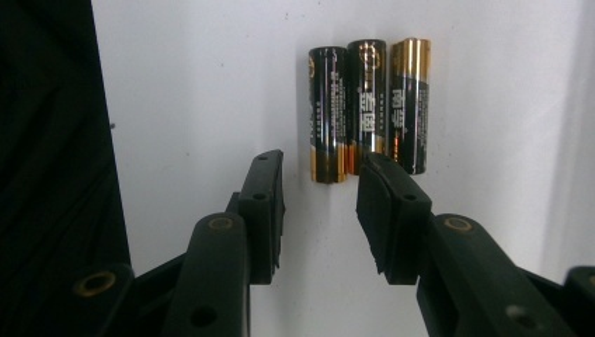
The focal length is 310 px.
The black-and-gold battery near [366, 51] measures 13 millimetres across.
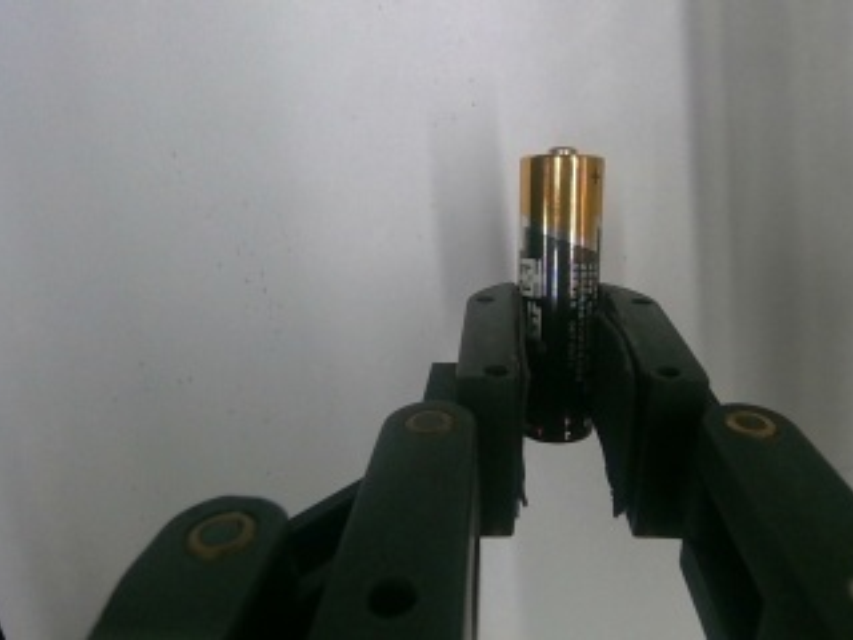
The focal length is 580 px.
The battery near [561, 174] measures 12 millimetres across.
